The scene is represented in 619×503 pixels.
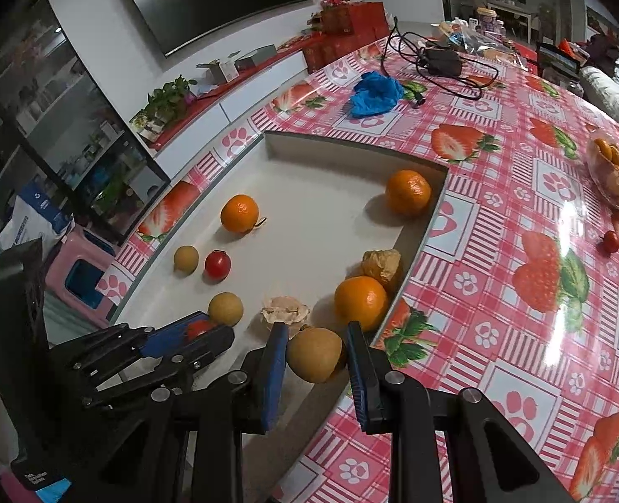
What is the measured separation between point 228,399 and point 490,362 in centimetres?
15.6

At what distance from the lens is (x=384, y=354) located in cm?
9.4

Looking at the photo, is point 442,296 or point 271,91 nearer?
point 442,296

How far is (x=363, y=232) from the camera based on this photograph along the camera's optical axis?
0.659 ft

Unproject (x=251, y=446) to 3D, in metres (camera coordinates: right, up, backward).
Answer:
(-0.040, -0.131, -0.134)

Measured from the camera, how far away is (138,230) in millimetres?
240

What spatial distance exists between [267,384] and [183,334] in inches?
4.38

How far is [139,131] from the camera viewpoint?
3.727 feet

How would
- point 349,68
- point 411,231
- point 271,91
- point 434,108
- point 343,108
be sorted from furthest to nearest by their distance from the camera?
point 271,91, point 349,68, point 343,108, point 434,108, point 411,231

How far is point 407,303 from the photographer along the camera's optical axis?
164 mm

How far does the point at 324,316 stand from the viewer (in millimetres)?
172

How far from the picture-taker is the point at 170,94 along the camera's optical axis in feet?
3.865

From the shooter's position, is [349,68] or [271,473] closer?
[271,473]

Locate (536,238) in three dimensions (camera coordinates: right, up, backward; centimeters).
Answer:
(19.1, 1.4, -15.3)

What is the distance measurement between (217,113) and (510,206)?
5.446ft

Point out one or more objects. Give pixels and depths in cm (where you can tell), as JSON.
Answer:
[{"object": "blue bag", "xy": [373, 93], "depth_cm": 31.0}, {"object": "strawberry tablecloth", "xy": [521, 227], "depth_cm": 16.3}, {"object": "tan round fruit", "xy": [314, 354], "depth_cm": 9.9}, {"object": "orange", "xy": [360, 301], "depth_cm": 14.0}, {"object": "loose cherry tomato", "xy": [610, 241]}, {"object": "glass fruit bowl", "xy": [615, 177]}]

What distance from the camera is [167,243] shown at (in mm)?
221

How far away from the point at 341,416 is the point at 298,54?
229.2cm
